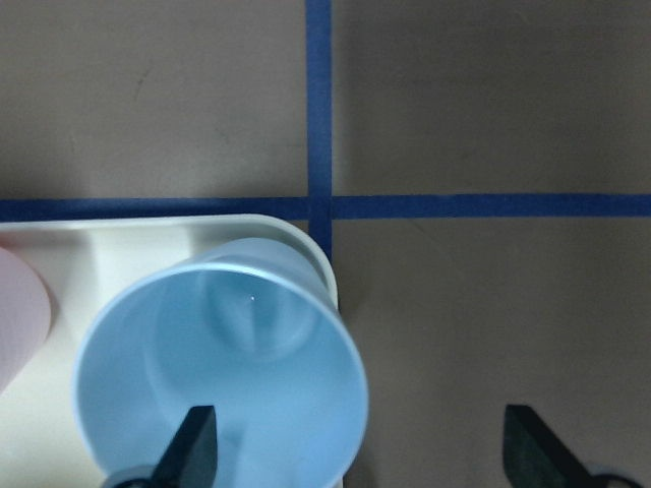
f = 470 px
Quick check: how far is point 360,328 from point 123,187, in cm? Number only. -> 11.6
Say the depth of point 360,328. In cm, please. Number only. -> 20.9
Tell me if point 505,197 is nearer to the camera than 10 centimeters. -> no
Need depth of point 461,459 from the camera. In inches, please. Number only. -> 8.9
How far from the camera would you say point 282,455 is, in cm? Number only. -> 15.1
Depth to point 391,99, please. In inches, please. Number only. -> 7.4
